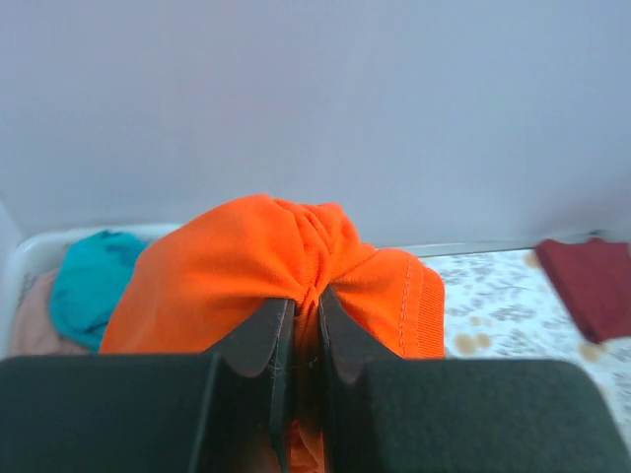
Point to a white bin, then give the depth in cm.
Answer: (25,251), 49 centimeters
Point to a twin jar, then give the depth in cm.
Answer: I can't spot any twin jar.
